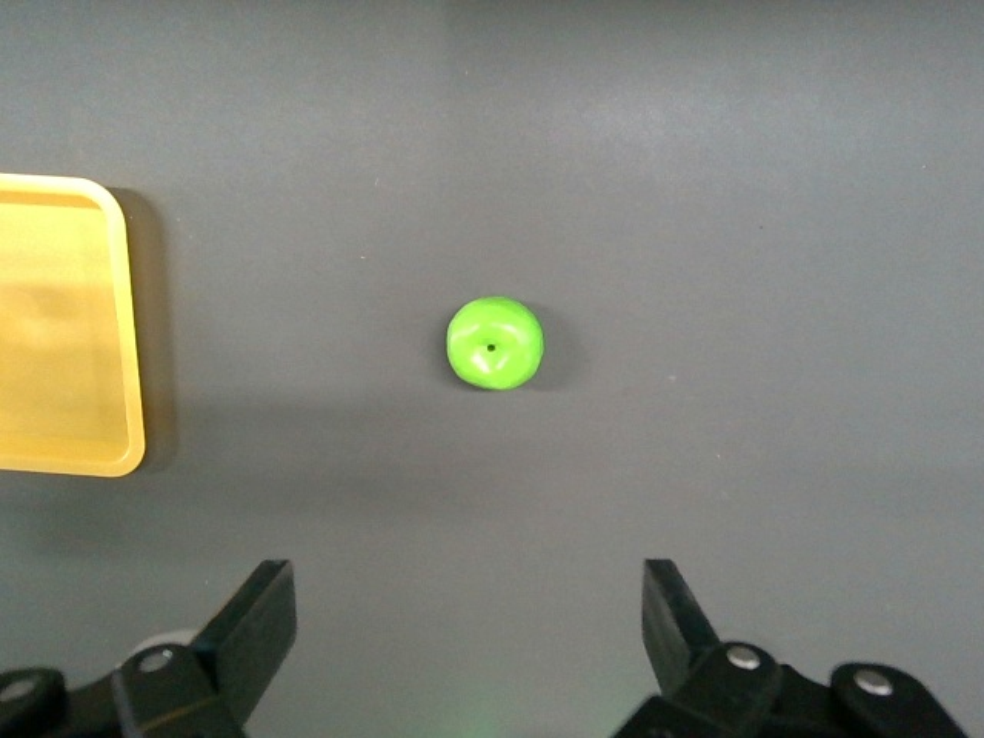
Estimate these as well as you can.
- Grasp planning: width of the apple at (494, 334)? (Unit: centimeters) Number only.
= 7.7
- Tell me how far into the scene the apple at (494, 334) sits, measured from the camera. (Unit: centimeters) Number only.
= 46.3
